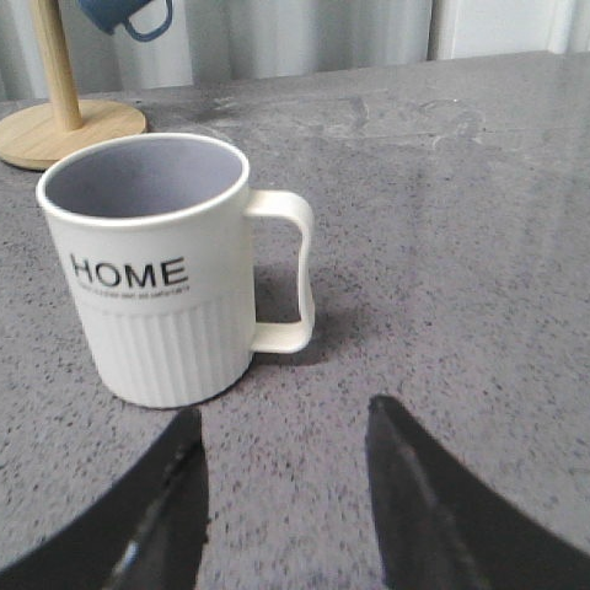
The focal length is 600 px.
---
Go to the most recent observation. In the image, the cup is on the left.
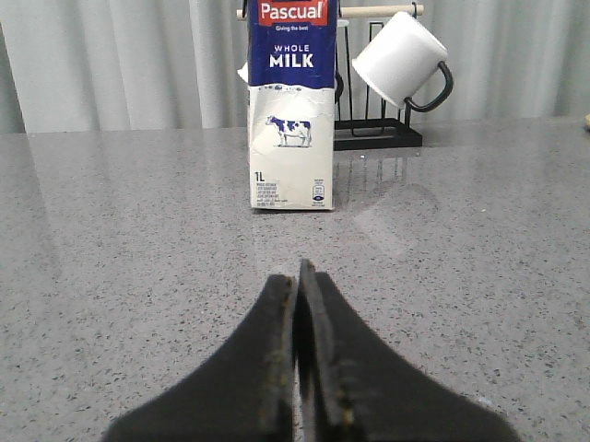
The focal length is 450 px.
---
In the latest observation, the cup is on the right.
